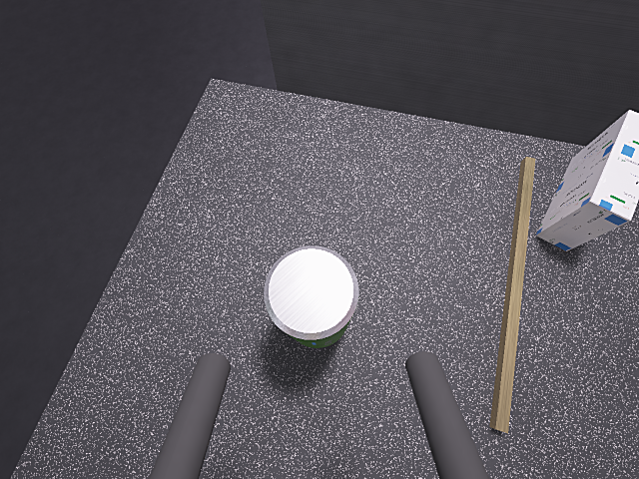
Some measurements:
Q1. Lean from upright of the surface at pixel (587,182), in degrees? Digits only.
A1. 0

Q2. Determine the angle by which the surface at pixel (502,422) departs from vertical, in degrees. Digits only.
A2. 90

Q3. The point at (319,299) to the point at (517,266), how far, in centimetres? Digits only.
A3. 23.7

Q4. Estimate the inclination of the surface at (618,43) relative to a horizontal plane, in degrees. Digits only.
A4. 90

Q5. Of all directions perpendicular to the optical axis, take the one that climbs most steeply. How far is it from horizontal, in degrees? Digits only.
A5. 21

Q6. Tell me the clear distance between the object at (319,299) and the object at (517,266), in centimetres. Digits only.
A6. 14.7

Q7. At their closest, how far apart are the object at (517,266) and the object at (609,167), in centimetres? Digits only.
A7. 1.3

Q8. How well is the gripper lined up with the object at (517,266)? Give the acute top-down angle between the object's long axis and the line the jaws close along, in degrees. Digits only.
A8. 72

